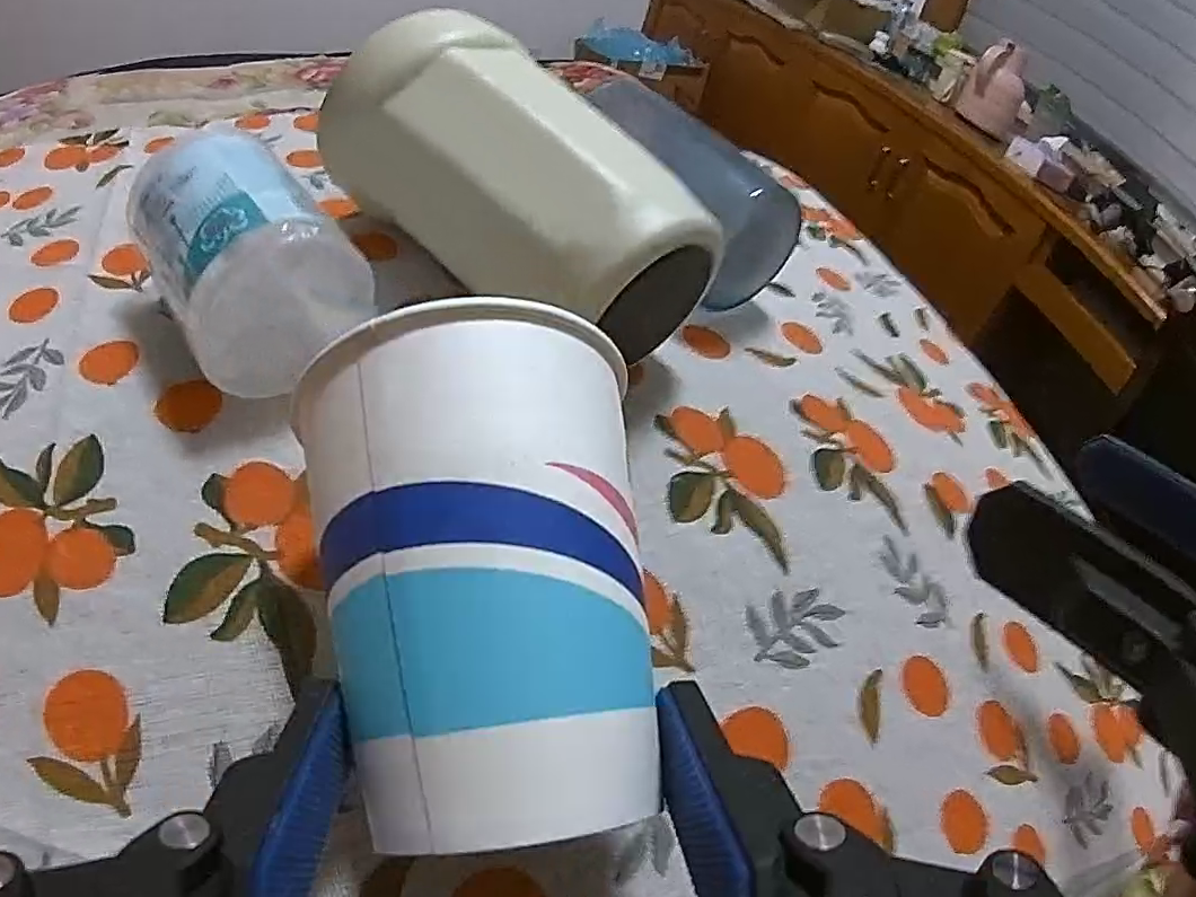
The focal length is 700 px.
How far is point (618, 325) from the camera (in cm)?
19.9
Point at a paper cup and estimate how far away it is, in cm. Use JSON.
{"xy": [458, 428], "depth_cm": 10.6}
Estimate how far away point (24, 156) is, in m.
0.262
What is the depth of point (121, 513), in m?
0.161
